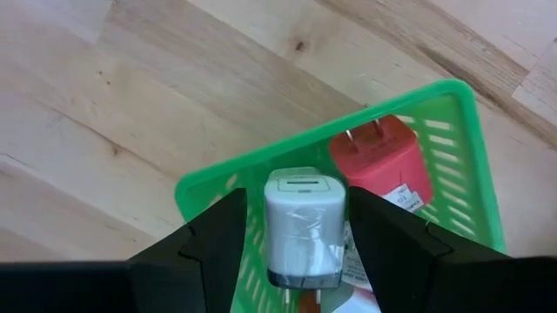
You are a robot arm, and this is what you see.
Tell me if the pink block at (382, 161) is on the left or right side of the fingertips as seen in the image. Return JSON. Answer: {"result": "right"}
Moving the green tray at (452, 165) toward the white block at (304, 227): is that a move to the left or to the right in this view? Return JSON. Answer: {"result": "left"}
can you tell me if the pink block at (382, 161) is down or up from the white block at (304, 227) in the picture? Return JSON. Answer: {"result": "up"}
